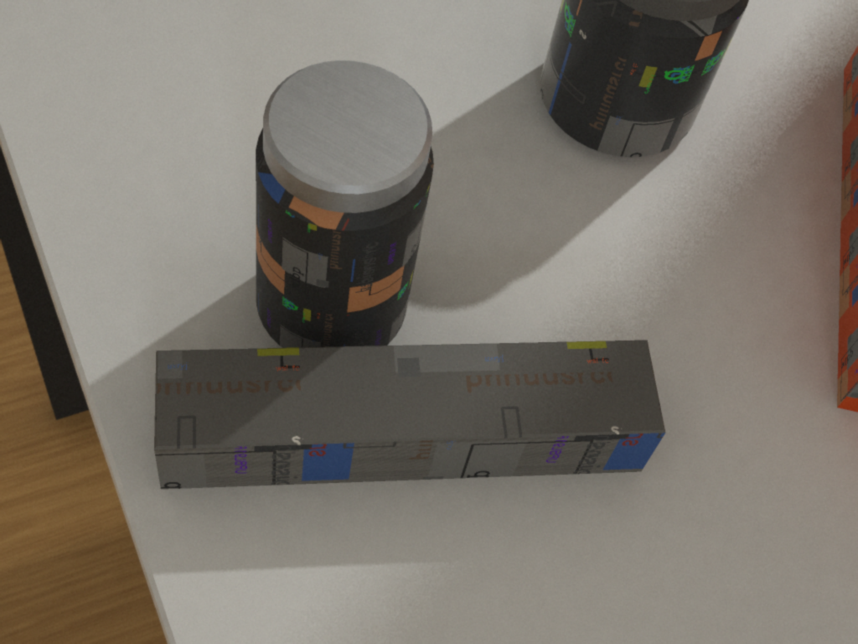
Input: Give an estimate of the distance between the jar seen at x=339, y=205 and the box seen at x=403, y=412. Report lengths in millimeters. Format: JSON
Output: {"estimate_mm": 91}
Input: Could you estimate how far the box seen at x=403, y=412 is from the camera? Report lengths in millimeters. Format: JSON
Output: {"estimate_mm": 487}
Input: Based on this photo, what's the distance between the surface at x=381, y=288 and the surface at x=155, y=160? Report lengths in millimeters. Format: JSON
Output: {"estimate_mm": 151}
